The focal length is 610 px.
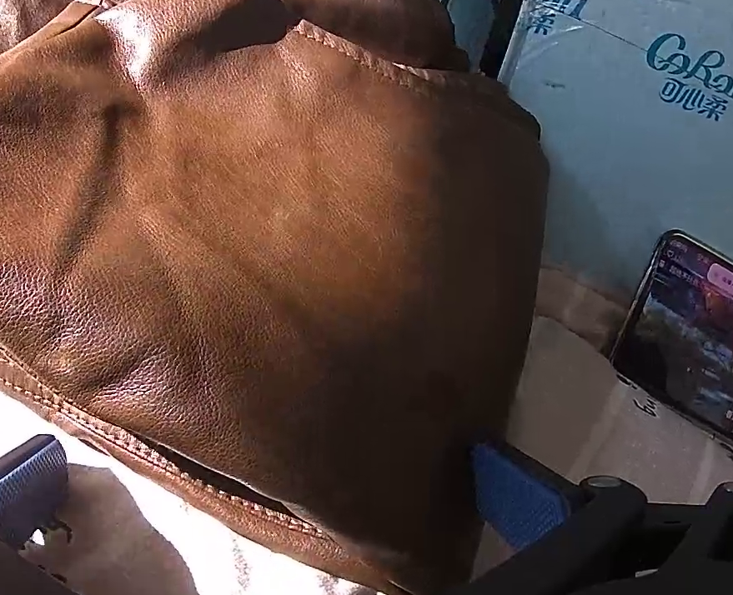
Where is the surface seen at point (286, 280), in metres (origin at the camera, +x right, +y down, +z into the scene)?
(-0.018, -0.004, 0.144)

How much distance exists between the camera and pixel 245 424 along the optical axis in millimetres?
117

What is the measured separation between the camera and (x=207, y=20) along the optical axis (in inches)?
7.41

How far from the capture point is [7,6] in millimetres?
193

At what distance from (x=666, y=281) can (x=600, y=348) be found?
44 mm

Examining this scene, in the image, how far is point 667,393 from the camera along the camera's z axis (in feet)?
0.85

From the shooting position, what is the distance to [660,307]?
0.856 feet

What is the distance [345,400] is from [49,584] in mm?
81

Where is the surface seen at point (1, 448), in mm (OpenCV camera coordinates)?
(-88, 38, 130)

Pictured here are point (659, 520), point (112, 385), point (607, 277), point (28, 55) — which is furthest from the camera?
point (607, 277)

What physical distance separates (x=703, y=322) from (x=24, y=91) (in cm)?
28.0

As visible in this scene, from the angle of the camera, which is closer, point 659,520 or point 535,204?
point 659,520

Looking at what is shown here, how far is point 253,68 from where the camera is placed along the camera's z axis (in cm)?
19.3

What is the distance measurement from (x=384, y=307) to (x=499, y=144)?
3.66 inches

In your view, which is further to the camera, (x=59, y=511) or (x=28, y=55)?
(x=28, y=55)

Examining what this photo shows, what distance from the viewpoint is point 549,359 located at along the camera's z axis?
233mm

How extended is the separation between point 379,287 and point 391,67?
9.4cm

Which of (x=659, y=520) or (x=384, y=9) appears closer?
(x=659, y=520)

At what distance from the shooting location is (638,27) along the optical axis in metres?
0.23

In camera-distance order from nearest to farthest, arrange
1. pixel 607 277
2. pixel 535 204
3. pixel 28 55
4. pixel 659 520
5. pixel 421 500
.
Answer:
1. pixel 659 520
2. pixel 421 500
3. pixel 28 55
4. pixel 535 204
5. pixel 607 277

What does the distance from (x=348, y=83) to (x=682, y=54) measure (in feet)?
0.50

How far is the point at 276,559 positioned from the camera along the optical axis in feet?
0.43

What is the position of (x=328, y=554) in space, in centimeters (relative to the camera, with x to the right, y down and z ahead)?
(-0.7, 5.8, 13.1)
